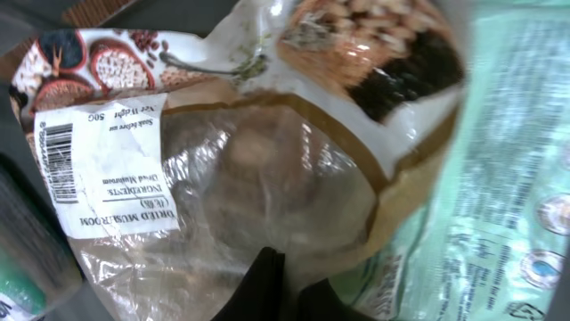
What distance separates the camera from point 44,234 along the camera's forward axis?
0.131 metres

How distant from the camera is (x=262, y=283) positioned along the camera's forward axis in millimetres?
69

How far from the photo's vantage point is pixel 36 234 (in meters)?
0.127

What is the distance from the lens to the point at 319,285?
6.8 centimetres

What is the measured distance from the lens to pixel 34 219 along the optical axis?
0.130 meters

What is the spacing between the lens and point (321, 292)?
0.065 metres

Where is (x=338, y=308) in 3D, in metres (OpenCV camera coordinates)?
(0.011, 0.030, 0.059)

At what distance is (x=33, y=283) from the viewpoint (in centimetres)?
11.7

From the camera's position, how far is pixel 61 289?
0.415ft

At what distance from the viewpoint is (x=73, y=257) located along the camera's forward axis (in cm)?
13.7
